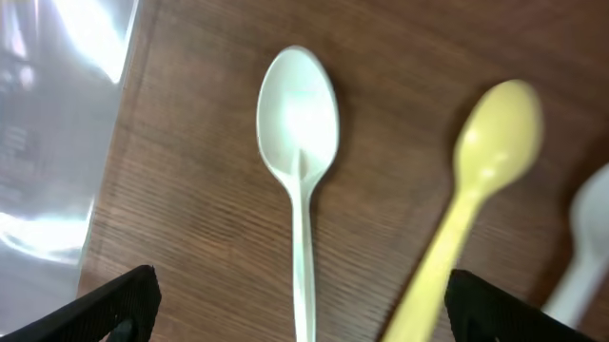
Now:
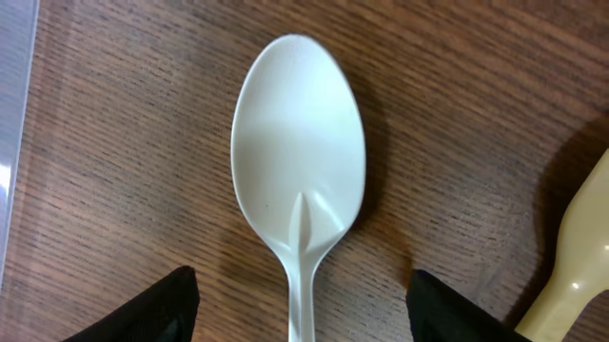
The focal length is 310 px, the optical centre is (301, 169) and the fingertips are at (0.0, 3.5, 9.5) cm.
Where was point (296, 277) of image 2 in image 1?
[297, 197]
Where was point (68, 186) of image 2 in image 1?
[142, 151]
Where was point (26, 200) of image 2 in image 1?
[111, 163]
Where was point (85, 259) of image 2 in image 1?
[150, 203]
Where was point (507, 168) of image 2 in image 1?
[423, 127]
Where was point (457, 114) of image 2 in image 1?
[389, 93]
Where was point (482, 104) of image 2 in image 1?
[404, 86]
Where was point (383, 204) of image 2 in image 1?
[352, 151]
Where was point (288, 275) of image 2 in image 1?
[292, 198]
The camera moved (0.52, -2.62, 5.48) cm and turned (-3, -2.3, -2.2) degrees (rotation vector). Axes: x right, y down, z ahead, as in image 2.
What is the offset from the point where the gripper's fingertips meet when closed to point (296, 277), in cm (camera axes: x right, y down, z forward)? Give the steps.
Same point in image 1: (297, 197)
Lens distortion: small
Corrected for the turn = (297, 197) rotated by (3, 2.3, 2.2) degrees = (309, 181)
Shift in y = 181 - 277 = -96 px
Pixels from centre = 181 - 169 = 12 px
Depth = (focal length * move down - pixels from centre * move ahead) / shift = (310 * (-2.62) - 12 * 5.48) / (-96) = (-812.2 - 65.76) / (-96) = -877.96 / (-96) = 9.1 cm
Right of the camera = (x - centre x) * depth / focal length = (296 - 301) * 9.1 / 310 = -0.1 cm
Down from the camera = (y - centre y) * depth / focal length = (277 - 169) * 9.1 / 310 = 3.2 cm
From the fingertips = (right, down, depth) - fingertips = (-0.1, 3.2, 9.1) - (0.0, 3.5, 9.5) = (-0.1, -0.3, -0.4) cm
Would closing now pinch that exact spot? yes
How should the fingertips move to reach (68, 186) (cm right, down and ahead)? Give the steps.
Same point in image 1: (142, 151)
Lens distortion: small
Corrected for the turn = (142, 151) rotated by (3, 2.3, 2.2) degrees = (158, 129)
Shift in x = 158 - 68 = 90 px
Pixels from centre = 158 - 301 = -143 px
Depth = (focal length * move right - pixels from centre * move ahead) / shift = (310 * 0.52 - (-143) * 5.48) / 90 = (161.2 - (-783.64)) / 90 = 944.84 / 90 = 10.5 cm
Right of the camera = (x - centre x) * depth / focal length = (68 - 301) * 10.5 / 310 = -7.9 cm
Down from the camera = (y - centre y) * depth / focal length = (186 - 169) * 10.5 / 310 = 0.6 cm
From the fingertips = (right, down, depth) - fingertips = (-7.9, 0.6, 10.5) - (0.0, 3.5, 9.5) = (-7.9, -2.9, 1.0) cm
Would closing now pinch that exact spot? no
